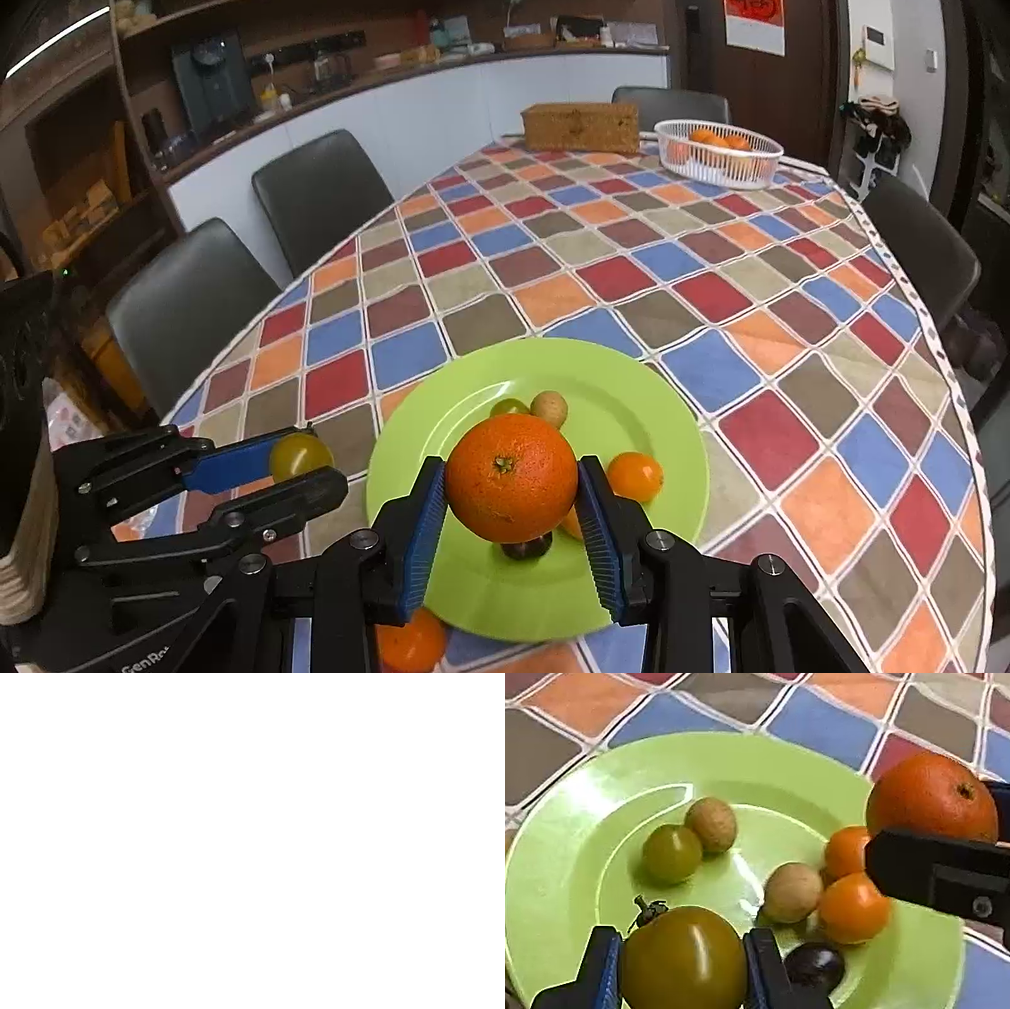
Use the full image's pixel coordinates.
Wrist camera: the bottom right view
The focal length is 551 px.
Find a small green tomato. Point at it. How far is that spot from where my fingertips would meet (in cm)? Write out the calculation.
Where the fingertips would meet: at (681, 947), depth ≈ 13.1 cm
Small green tomato: at (672, 854), depth ≈ 25.6 cm
Ahead = object depth - fingertip depth = 25.6 - 13.1 = 12.5 cm
Right of the fingertips ≈ -0.4 cm
Down from the fingertips ≈ -1.1 cm
Straight-line distance = sqrt(ahead^2 + right^2 + down^2) = sqrt(12.5^2 + (-0.4)^2 + (-1.1)^2) = 12.6 cm
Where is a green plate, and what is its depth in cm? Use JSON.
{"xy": [563, 868], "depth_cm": 25.6}
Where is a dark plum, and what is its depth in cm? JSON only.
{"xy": [815, 966], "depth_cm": 21.6}
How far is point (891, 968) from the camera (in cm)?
23.4
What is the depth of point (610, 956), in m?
0.110
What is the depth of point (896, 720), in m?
0.398
